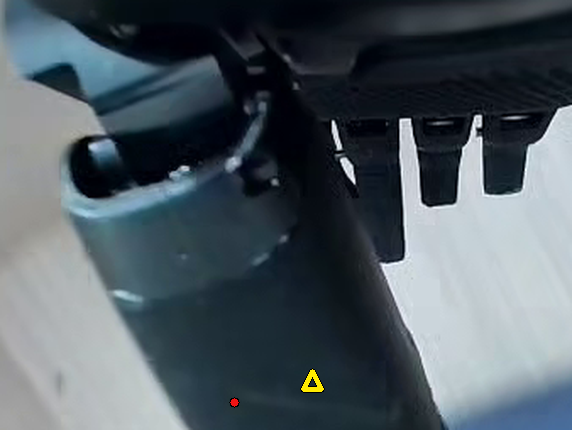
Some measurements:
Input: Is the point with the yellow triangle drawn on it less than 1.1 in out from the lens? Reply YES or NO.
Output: NO.
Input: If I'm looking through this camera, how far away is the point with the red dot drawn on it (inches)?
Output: 2.5 in.
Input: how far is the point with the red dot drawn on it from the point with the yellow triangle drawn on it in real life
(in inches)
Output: 0.4 in.
